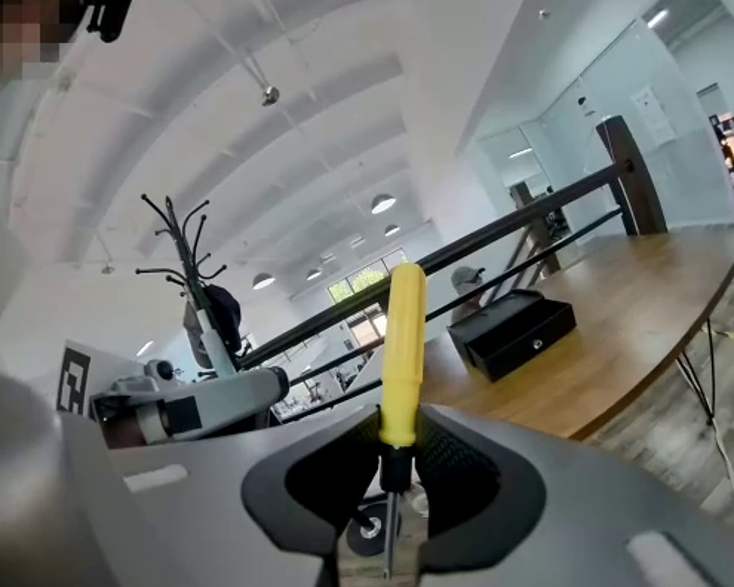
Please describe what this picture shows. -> A gripper with dark fingers holds a yellow-handled screwdriver in a bright, open indoor space, with a black box on a table and part of a robot arm in the background.
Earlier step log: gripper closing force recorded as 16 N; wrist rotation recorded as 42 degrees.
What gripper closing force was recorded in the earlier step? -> 16 N
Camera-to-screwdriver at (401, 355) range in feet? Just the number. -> 0.4
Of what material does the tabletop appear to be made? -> Wood, by its appearance.
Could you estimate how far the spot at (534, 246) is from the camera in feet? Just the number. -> 6.9
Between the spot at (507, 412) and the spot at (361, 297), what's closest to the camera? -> spot at (507, 412)
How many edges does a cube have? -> A cube has twelve edges.
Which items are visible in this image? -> Visible items include a screwdriver, a gripper, a black box, a table, a railing, a coat rack, a robot arm and hanging lamps.
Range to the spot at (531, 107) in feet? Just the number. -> 8.0
